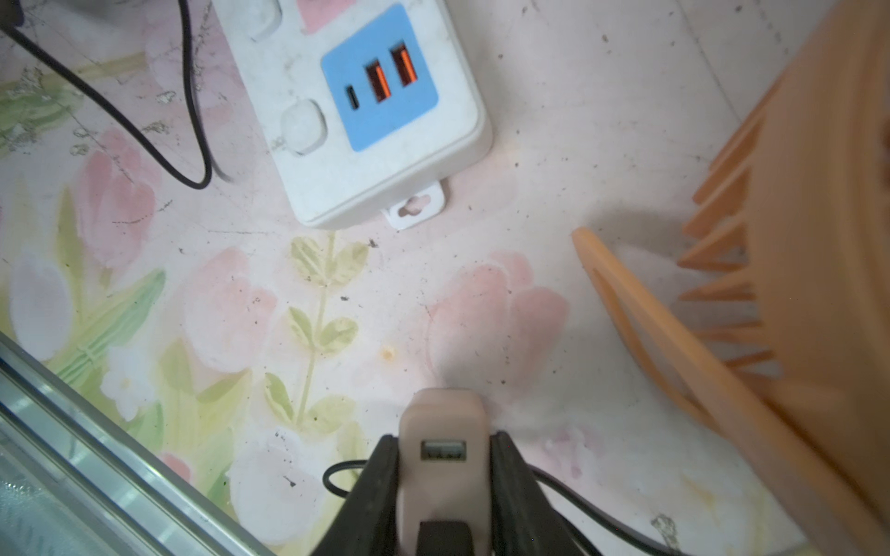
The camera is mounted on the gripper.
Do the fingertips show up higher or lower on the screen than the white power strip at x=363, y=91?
Lower.
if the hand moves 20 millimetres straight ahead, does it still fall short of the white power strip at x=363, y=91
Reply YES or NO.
YES.
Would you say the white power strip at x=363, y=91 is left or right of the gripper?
Left.
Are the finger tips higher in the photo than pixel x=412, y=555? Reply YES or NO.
YES.
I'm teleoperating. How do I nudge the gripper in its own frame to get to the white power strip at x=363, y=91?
28 millimetres left, then 93 millimetres up, then 60 millimetres forward.
